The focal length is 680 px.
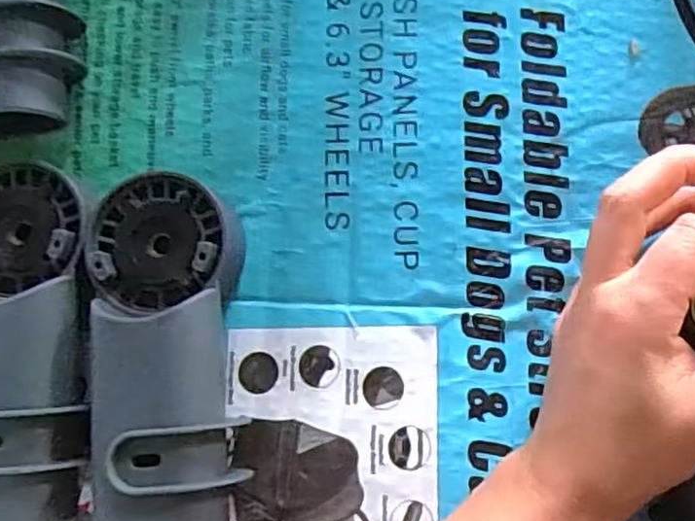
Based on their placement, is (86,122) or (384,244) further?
(86,122)

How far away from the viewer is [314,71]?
34.1cm

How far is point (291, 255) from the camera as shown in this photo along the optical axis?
33.4 centimetres

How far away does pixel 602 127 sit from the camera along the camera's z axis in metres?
0.306

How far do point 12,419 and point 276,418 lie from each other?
11.0 centimetres

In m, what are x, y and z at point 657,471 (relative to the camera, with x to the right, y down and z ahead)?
(0.112, 0.076, 0.229)

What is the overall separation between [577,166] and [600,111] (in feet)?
0.093

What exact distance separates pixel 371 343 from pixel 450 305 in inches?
1.61

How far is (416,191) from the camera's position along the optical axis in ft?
1.060

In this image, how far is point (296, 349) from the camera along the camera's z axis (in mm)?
326

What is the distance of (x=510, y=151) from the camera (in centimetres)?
31.5

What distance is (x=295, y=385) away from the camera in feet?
1.063

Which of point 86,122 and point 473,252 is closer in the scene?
point 473,252

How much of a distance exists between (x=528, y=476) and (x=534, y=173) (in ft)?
0.456

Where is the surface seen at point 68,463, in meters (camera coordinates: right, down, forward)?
(-0.115, 0.086, 0.310)

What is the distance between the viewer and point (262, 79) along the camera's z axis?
0.347 meters

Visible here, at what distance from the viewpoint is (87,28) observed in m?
0.366

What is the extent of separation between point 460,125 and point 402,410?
0.137 meters

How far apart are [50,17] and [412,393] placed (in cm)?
25.0

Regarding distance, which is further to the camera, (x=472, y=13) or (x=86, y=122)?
(x=86, y=122)

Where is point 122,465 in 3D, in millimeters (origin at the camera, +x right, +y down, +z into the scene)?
(-88, 84, 294)
